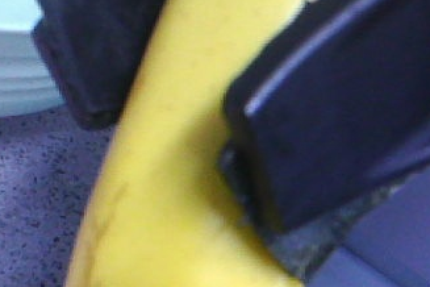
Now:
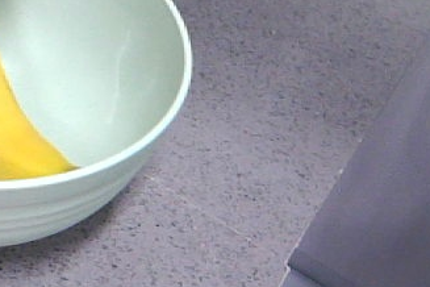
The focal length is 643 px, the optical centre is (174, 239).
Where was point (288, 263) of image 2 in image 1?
hidden
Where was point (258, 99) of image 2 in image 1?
out of view
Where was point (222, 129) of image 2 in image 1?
hidden
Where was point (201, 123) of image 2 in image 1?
hidden
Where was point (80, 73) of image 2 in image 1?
out of view
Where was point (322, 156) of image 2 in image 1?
hidden
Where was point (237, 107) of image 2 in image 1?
out of view
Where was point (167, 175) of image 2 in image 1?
hidden
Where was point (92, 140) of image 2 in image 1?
hidden
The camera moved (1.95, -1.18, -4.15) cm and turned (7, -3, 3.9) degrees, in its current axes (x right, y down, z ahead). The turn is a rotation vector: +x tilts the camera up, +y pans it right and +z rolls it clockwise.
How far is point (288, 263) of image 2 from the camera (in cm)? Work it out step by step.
Same point in image 1: hidden, so can't triangulate
Estimated depth ≈ 36.9 cm
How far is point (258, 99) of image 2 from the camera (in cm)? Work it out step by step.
Same point in image 1: out of view, so can't triangulate
Estimated depth ≈ 44.7 cm
